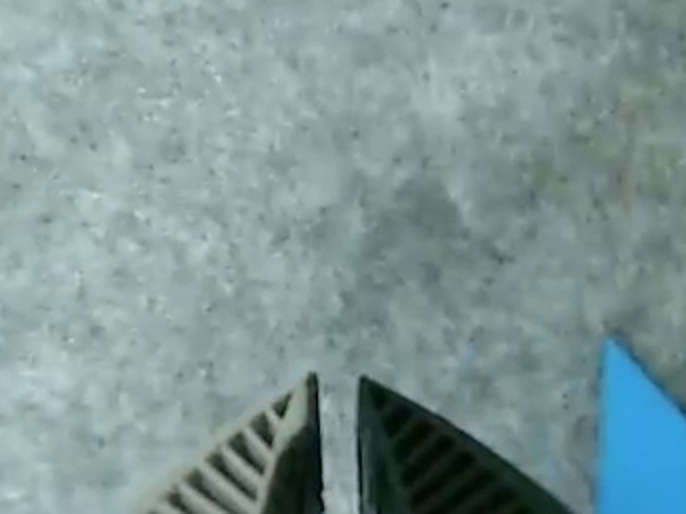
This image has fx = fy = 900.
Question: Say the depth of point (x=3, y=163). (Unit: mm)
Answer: 139 mm.

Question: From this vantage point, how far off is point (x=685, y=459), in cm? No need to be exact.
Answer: I'd say 13 cm.

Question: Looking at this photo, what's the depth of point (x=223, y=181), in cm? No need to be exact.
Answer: 14 cm from the camera.

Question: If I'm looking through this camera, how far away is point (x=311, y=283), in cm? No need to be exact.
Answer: Approximately 14 cm.

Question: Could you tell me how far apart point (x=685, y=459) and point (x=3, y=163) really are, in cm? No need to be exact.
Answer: ~11 cm

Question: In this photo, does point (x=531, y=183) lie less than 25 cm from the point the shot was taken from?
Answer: yes

